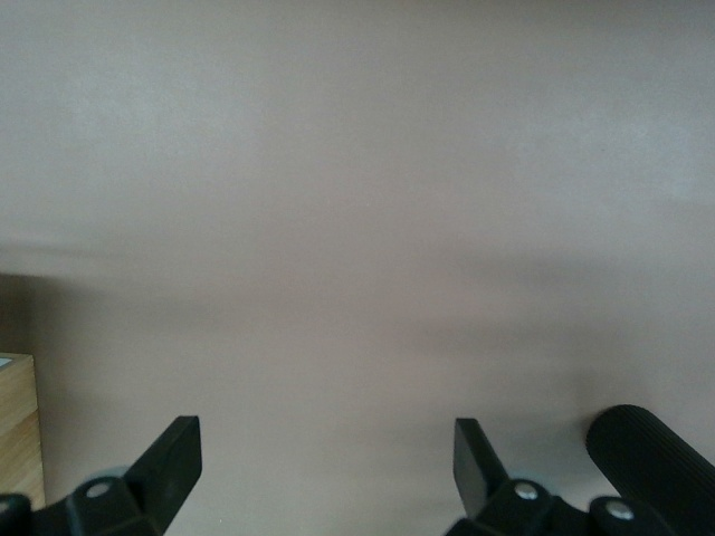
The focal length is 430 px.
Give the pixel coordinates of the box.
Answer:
(17, 424)

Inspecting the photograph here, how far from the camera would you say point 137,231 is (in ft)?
1.623

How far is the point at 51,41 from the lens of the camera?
45.0 centimetres

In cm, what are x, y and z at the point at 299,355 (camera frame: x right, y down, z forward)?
(-7.4, 10.5, 52.7)

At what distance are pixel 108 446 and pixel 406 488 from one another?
15.49 inches

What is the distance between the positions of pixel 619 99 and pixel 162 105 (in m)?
0.491

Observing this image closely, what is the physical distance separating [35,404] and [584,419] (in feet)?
2.289

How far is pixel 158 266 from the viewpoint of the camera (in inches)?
19.84

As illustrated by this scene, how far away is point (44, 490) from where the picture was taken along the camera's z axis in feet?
1.885

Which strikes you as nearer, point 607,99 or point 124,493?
point 124,493

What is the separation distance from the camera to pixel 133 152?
475 mm

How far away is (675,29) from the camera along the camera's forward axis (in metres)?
0.443

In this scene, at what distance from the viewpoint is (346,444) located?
555 millimetres

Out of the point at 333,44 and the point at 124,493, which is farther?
the point at 333,44

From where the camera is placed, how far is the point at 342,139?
1.543 feet

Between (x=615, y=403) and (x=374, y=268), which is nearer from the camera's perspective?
(x=374, y=268)

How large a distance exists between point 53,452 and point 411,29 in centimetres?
68.0

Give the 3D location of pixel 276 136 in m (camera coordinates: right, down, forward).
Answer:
(-0.091, -0.145, 0.470)
